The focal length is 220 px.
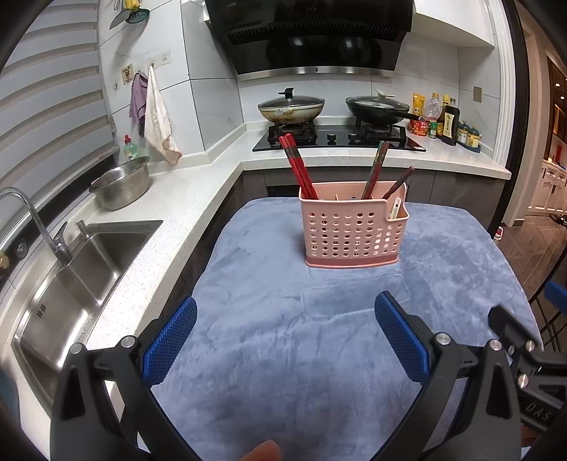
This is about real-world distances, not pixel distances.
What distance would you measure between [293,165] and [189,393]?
15.28 inches

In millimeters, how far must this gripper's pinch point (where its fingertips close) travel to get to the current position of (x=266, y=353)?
206

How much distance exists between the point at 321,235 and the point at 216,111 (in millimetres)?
817

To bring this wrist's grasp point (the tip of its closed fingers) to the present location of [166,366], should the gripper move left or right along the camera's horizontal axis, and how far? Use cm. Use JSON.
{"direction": "left", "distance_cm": 5.0}

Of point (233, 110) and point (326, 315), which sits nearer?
point (326, 315)

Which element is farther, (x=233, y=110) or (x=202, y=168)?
(x=233, y=110)

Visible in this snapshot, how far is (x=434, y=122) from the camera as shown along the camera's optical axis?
36.07 inches

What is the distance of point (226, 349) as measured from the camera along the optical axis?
11.15 inches

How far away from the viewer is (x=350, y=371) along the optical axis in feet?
0.788

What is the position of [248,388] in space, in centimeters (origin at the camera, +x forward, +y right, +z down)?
(23.4, -4.8, 21.3)

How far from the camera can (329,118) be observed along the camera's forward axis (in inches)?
45.50

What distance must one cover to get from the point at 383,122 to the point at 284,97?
1.585 ft

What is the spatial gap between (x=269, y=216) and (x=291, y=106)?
1.833 feet

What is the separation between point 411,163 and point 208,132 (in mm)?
821

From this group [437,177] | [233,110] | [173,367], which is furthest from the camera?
[233,110]

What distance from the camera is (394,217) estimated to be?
36.8 cm

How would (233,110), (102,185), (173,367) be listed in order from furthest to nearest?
(233,110) > (102,185) > (173,367)

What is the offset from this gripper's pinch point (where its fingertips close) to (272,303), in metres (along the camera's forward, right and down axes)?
(0.219, -0.018, 0.088)

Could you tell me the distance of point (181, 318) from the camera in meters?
0.091

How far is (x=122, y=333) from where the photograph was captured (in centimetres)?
25.2

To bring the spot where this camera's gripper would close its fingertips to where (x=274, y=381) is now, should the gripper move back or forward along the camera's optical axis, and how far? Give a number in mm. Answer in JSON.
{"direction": "forward", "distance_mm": 112}

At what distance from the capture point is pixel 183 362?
26.6 cm

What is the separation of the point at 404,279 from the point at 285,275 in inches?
8.79

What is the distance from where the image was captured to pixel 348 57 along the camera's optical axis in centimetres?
84.4

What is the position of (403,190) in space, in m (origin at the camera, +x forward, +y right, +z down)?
(0.339, 0.211, -0.069)

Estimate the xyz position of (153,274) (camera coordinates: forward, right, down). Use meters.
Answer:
(0.359, -0.250, 0.085)

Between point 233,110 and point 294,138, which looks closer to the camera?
point 294,138
